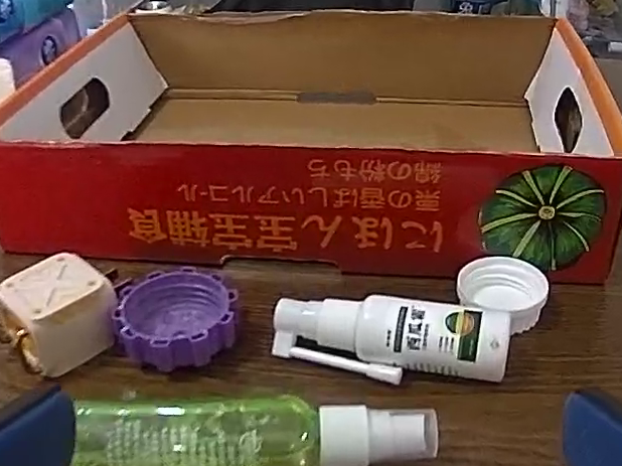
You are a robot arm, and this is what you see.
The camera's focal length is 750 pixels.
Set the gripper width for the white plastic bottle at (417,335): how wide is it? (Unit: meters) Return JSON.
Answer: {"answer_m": 0.026}
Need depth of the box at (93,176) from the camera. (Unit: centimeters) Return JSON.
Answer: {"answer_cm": 35.5}
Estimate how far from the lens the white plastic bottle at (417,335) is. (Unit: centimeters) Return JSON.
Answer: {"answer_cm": 29.0}
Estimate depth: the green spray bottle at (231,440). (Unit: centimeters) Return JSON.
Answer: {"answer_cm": 24.2}
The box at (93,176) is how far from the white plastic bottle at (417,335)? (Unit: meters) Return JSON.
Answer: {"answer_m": 0.175}
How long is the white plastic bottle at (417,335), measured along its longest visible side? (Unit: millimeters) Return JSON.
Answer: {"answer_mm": 97}
